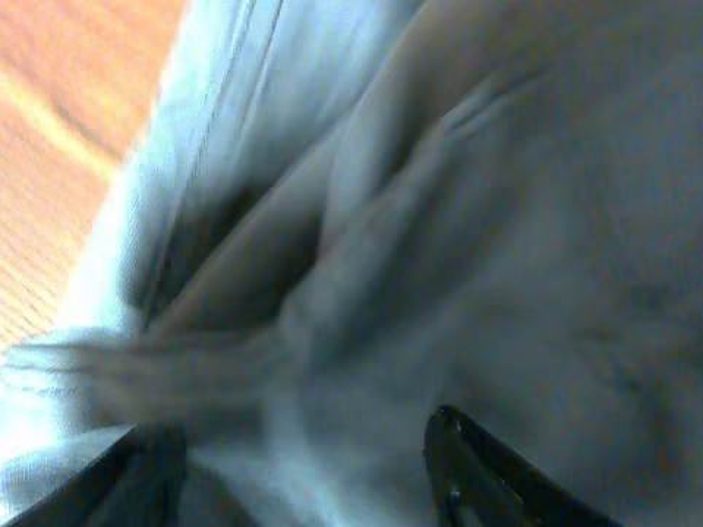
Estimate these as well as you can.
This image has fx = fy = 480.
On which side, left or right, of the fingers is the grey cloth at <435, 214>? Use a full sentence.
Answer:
Relative to my fingers, the grey cloth at <435, 214> is on my right.
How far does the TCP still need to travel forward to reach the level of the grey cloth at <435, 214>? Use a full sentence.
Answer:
The gripper's remaining advance to be level with the grey cloth at <435, 214> is 4.3 centimeters.
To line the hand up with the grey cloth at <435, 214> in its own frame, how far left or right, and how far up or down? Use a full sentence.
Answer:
To line the gripper up with the grey cloth at <435, 214> in its own frame, it should move 3.4 centimeters to the right and 3.0 centimeters up.
